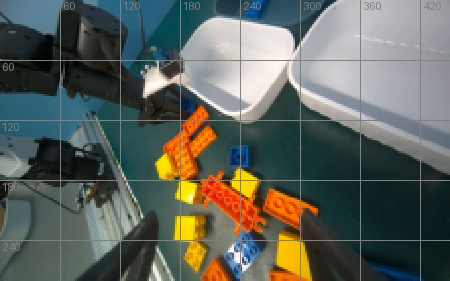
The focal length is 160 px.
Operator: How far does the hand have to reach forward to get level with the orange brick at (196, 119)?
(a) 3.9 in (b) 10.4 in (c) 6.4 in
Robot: (b)
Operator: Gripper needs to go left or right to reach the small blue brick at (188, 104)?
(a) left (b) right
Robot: (a)
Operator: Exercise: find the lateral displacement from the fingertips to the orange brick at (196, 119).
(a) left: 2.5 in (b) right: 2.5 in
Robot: (a)
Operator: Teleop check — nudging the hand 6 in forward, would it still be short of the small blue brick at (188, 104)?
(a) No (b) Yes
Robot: (b)
